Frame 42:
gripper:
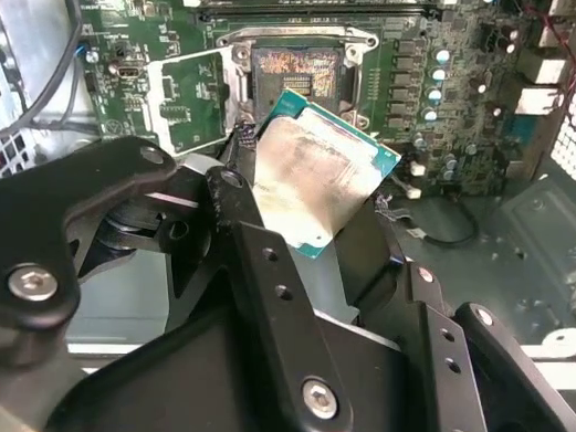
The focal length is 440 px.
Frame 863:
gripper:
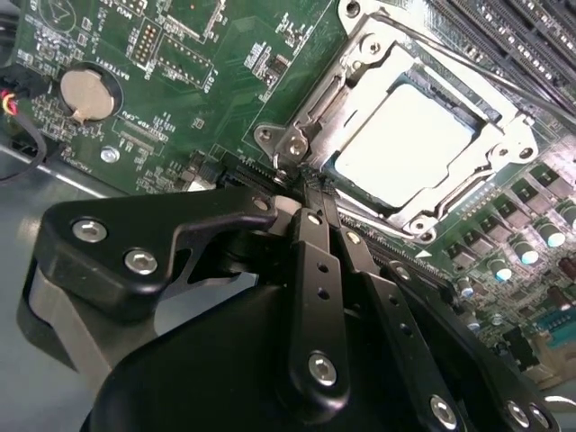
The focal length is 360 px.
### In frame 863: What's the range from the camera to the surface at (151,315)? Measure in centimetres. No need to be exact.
It's roughly 7 cm from the lens.

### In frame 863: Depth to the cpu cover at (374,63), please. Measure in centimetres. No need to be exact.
The depth is 12 cm.

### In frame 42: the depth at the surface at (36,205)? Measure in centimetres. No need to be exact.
Close to 7 cm.

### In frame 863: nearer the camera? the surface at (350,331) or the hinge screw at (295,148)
That's the surface at (350,331).

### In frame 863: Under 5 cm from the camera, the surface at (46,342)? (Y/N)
N

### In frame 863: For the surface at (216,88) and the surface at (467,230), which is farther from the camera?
It would be the surface at (467,230).

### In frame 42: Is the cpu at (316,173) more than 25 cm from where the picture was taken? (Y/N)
N

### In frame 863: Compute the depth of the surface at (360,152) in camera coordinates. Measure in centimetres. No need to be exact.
Approximately 14 cm.

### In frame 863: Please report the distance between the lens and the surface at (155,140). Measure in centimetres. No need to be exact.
Roughly 15 cm from the viewpoint.

